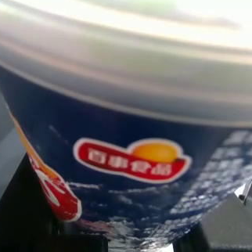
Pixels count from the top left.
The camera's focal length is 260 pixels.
Question: Estimate the distance that separates the surface at (12, 153) and the surface at (3, 139).
A: 4.4 centimetres
B: 2.2 centimetres
Answer: B

Question: Depth estimate for the surface at (5, 125), please.
A: 27.6 centimetres
B: 59.5 centimetres
Answer: A

Question: At what distance from the camera does the surface at (250, 200) appear?
A: 15.8 centimetres
B: 45.2 centimetres
C: 31.8 centimetres
D: 22.4 centimetres
Answer: B

